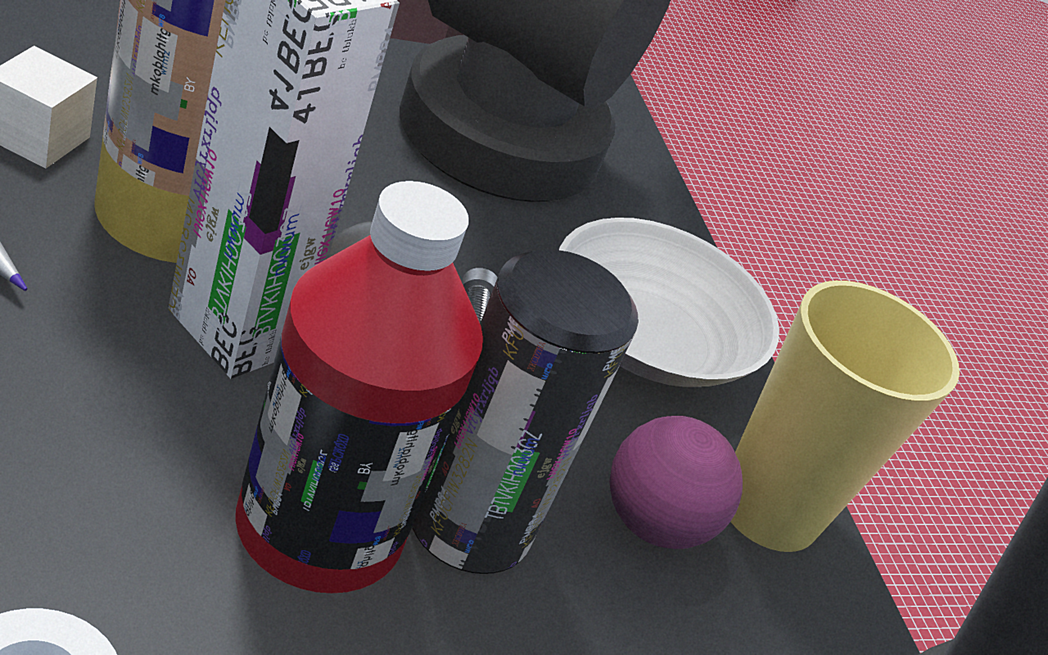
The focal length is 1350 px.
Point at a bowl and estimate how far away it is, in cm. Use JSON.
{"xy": [682, 302], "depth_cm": 71.5}
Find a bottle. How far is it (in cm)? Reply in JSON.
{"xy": [361, 398], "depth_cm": 44.7}
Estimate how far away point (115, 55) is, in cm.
58.1
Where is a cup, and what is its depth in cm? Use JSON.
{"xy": [836, 411], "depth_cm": 54.4}
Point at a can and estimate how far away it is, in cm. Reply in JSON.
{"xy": [525, 407], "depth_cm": 47.9}
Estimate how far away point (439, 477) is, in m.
0.522
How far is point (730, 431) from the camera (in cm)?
65.9
